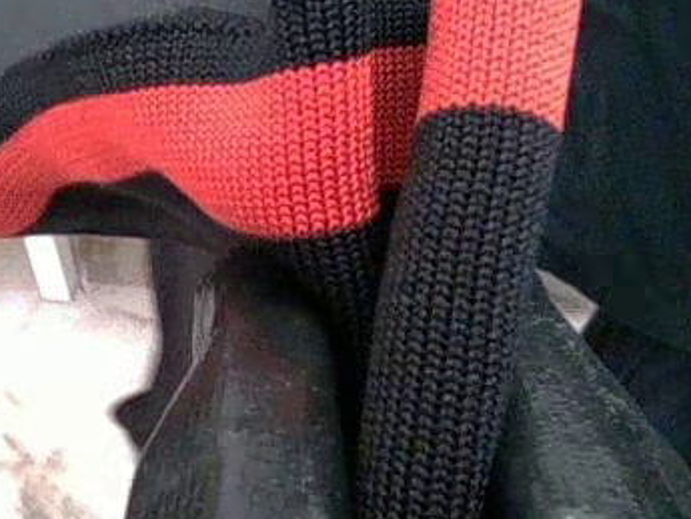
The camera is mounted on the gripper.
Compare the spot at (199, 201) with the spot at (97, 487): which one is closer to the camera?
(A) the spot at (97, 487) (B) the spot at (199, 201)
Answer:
B
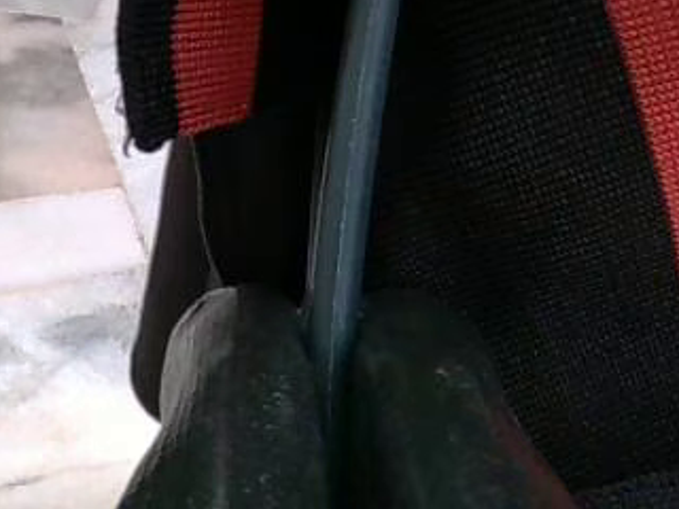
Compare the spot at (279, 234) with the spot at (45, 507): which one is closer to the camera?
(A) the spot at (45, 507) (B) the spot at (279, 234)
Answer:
B
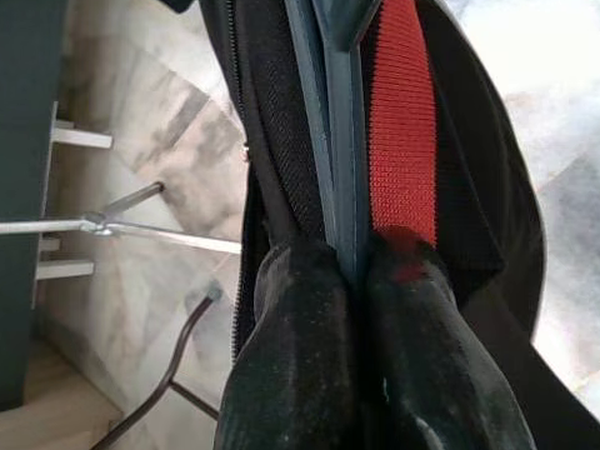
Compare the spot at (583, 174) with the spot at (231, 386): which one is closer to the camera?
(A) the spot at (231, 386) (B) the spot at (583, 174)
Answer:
A
